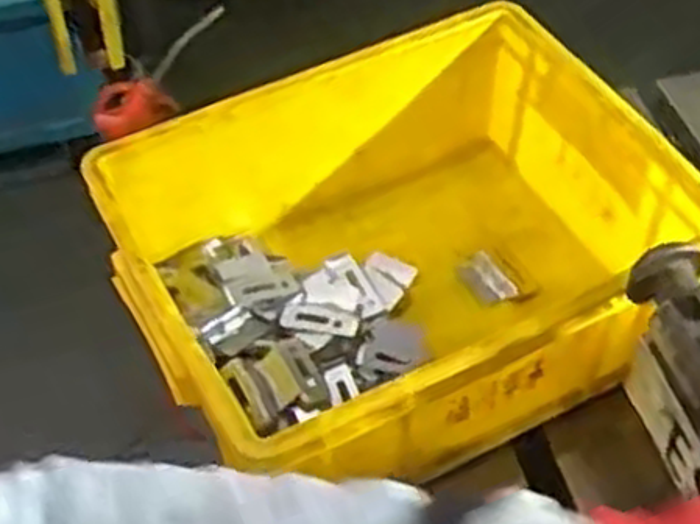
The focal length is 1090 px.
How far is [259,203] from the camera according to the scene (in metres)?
0.803

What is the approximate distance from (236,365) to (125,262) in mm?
100

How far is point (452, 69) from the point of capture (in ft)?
2.597

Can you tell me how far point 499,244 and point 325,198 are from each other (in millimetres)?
137

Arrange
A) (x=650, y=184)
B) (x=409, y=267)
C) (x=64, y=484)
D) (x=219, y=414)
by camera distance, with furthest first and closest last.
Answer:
(x=409, y=267) > (x=650, y=184) > (x=219, y=414) > (x=64, y=484)

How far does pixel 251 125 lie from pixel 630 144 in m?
0.253

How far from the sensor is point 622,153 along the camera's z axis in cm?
72.0

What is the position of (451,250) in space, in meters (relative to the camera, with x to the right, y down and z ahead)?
(0.075, -0.009, 0.802)

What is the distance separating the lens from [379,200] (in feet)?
2.720

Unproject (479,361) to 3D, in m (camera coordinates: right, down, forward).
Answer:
(0.071, 0.054, 0.597)

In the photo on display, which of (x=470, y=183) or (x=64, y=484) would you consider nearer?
(x=64, y=484)

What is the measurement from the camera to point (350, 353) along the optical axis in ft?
2.335

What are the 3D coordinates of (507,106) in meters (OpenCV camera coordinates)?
(0.118, -0.116, 0.815)

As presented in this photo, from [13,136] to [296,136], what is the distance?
1.592m

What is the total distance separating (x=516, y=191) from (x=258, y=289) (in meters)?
0.226

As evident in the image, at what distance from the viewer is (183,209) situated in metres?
0.777

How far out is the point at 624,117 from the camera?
71.8cm

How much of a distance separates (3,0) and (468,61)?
4.513 feet

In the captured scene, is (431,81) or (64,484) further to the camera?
(431,81)

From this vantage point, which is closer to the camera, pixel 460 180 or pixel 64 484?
pixel 64 484

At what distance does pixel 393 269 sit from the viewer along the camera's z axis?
2.590 feet

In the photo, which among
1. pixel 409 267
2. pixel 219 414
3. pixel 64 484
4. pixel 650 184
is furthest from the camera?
pixel 409 267

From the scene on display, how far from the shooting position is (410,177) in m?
0.830
